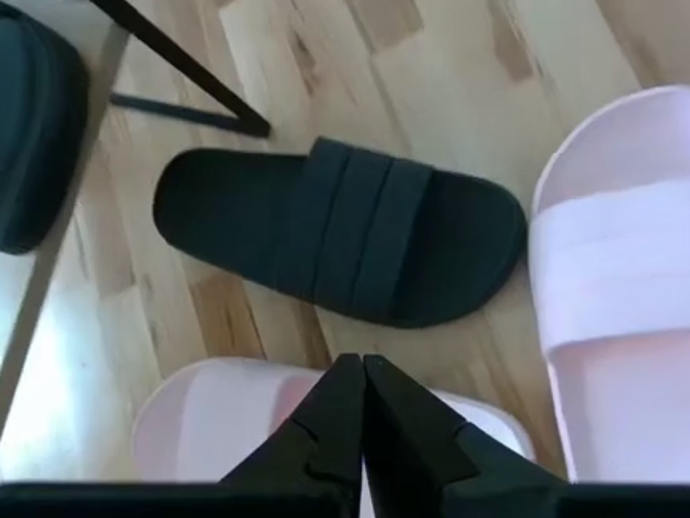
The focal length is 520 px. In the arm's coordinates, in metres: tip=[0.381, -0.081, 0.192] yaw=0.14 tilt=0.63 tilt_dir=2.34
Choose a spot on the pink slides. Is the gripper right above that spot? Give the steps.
Pink slides: pixel (252, 412)
Where the gripper would land: (484, 371)
Error right in the image ≈ -0.124 m
Error up in the image ≈ -0.022 m
Image right, in the arm's axes = (cos(yaw), sin(yaw)) = (cos(0.14), sin(0.14)) = (0.990, 0.140)
Image up, in the arm's axes = (-sin(yaw), cos(yaw)) = (-0.140, 0.990)
Move = error right · image right + error up · image up = -0.124 · (0.990, 0.140) + (-0.022) · (-0.140, 0.990) = (-0.120, -0.039) m
Goal = tip + move = (0.381, -0.081) + (-0.120, -0.039) = (0.261, -0.120) m
Length of the move = √((-0.120)² + (-0.039)²) = 0.126 m
Lined up (within 0.02 m)? 0.126 ≥ 0.02, so no
